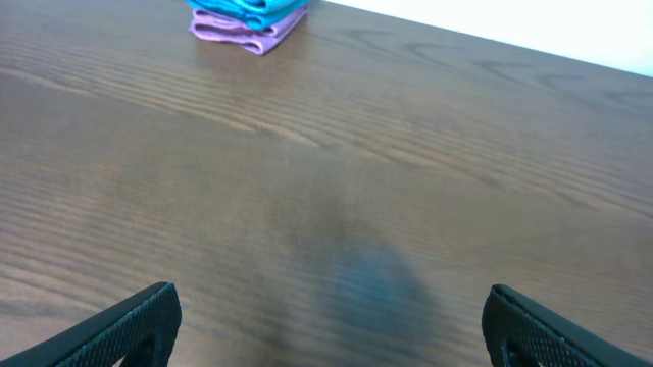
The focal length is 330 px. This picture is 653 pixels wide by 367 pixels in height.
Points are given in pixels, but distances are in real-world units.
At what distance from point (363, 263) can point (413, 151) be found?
143 millimetres

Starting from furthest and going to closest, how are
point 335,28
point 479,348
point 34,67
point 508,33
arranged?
point 508,33, point 335,28, point 34,67, point 479,348

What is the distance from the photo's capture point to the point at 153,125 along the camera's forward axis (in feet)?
0.997

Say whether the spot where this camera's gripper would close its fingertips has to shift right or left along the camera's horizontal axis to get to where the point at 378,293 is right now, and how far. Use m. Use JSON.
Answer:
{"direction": "right", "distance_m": 0.035}

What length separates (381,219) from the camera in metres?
0.274

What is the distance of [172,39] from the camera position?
403mm

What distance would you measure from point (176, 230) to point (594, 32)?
0.687 metres

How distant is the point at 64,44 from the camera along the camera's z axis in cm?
36.4

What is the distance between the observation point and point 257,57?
406 mm

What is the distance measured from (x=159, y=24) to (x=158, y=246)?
12.87 inches

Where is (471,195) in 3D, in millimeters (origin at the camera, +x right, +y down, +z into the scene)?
(134, 10, 309)

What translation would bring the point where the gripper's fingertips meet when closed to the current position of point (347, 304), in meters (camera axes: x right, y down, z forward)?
(0.013, 0.048, 0.129)

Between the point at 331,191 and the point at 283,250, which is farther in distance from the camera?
the point at 331,191

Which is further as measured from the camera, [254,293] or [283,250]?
[283,250]

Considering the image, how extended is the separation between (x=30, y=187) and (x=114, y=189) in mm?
58

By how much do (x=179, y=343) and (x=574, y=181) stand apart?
1.283 feet

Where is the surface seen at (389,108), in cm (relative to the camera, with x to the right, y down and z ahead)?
(6.8, -8.6, 37.8)

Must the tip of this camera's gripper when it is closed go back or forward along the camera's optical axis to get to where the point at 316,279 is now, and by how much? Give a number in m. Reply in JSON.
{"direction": "forward", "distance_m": 0.136}

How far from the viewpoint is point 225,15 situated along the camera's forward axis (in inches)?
15.50

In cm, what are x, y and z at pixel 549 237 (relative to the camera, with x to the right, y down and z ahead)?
(19.5, 4.7, 29.1)

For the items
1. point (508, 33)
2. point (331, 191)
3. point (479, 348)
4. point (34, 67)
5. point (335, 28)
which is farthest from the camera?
point (508, 33)

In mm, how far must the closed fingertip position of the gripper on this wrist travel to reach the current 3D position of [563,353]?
56

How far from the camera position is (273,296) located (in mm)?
220

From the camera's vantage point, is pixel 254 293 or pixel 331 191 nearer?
pixel 254 293

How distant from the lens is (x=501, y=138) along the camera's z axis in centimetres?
37.7

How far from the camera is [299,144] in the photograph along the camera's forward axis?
0.317 metres

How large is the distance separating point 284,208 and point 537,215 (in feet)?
0.765
